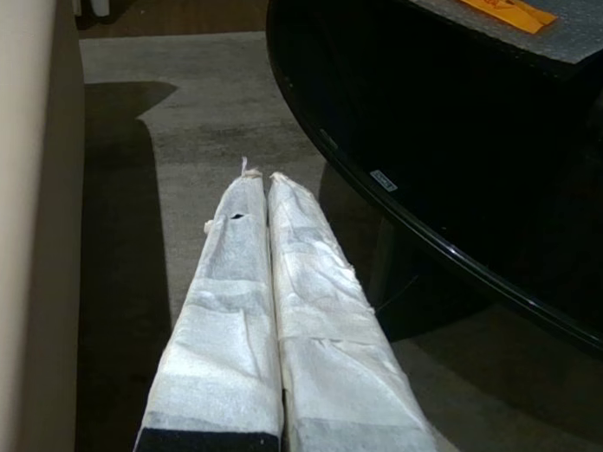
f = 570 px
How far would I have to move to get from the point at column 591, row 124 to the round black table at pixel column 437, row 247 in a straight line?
24.7 cm

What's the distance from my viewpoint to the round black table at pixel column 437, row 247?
43.8 cm

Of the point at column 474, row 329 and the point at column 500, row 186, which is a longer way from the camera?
the point at column 474, row 329

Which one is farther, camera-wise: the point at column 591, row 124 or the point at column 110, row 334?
the point at column 110, row 334

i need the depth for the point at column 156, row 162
108.1 cm

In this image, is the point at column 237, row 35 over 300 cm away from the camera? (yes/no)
no

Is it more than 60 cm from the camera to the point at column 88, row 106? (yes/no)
yes

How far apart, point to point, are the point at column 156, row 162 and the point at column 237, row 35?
52.7 cm

